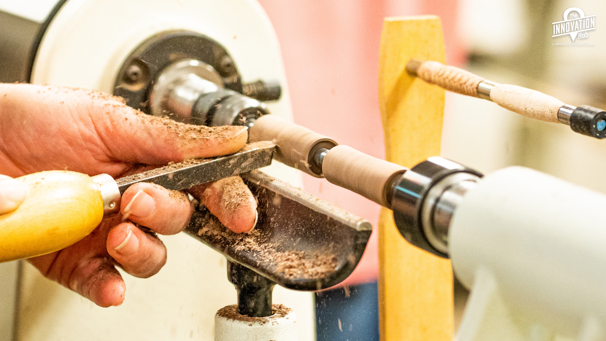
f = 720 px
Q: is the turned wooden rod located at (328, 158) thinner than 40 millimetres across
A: Yep
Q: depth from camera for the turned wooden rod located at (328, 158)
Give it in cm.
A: 33.4 centimetres
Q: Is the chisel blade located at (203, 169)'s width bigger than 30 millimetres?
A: Nope
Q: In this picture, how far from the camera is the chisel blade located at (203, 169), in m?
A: 0.337 metres
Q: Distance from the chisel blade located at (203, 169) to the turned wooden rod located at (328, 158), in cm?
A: 5.9 centimetres
